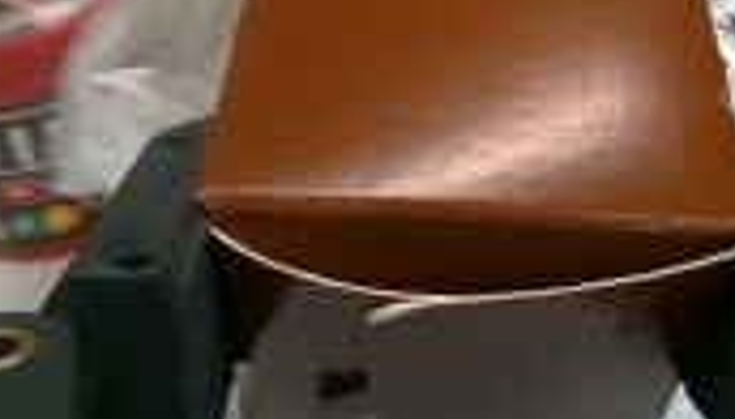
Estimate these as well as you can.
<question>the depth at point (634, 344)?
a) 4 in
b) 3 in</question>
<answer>a)</answer>
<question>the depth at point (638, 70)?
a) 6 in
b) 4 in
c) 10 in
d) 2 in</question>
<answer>b)</answer>
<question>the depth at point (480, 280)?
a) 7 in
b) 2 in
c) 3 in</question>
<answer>c)</answer>
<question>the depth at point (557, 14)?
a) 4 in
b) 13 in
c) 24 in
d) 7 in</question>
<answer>a)</answer>
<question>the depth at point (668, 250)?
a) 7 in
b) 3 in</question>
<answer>b)</answer>
